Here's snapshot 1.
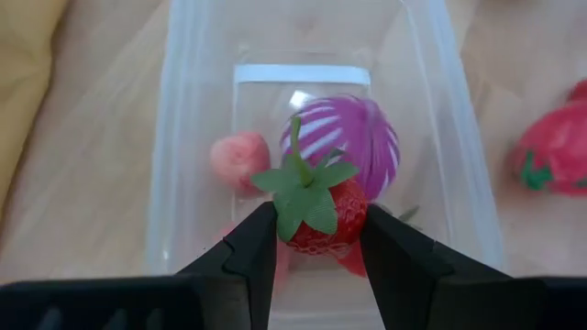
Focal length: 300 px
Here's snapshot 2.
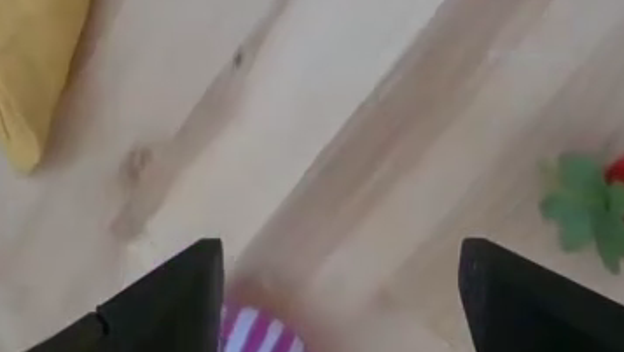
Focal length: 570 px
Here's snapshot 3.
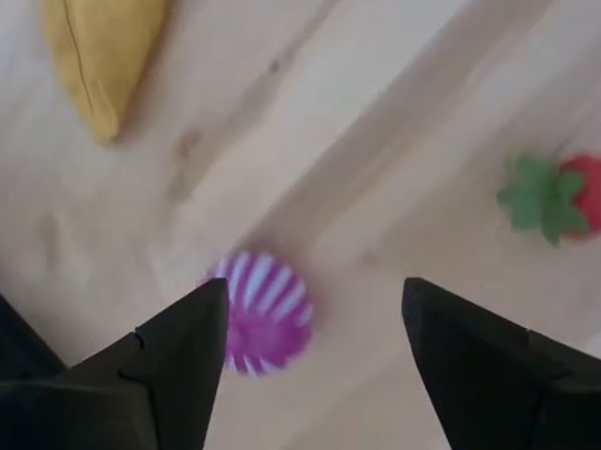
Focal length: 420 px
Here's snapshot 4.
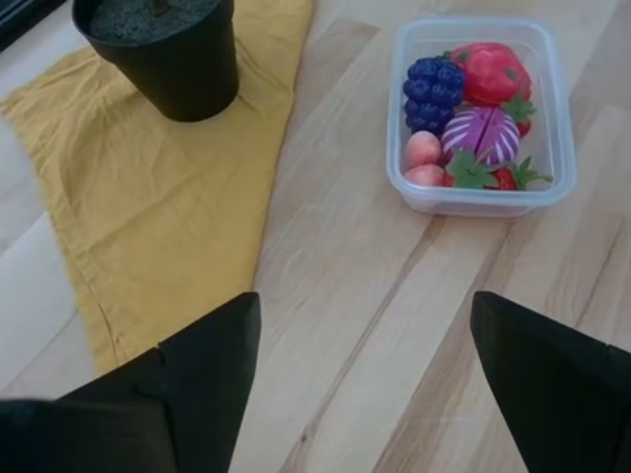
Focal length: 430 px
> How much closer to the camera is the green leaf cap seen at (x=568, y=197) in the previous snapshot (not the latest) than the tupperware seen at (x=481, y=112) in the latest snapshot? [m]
0.152 metres.
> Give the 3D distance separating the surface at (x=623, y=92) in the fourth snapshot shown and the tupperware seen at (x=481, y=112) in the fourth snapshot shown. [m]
0.152 metres.
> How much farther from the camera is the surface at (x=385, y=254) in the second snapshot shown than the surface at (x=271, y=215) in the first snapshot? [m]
0.108 metres.
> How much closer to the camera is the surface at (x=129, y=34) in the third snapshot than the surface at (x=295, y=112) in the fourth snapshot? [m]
0.192 metres.
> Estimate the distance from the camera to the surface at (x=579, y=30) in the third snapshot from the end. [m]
0.177 metres.
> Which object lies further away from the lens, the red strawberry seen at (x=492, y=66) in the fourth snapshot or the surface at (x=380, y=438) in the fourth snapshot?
The red strawberry seen at (x=492, y=66) in the fourth snapshot.
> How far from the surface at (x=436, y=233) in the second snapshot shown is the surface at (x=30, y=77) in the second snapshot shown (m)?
0.153 metres.
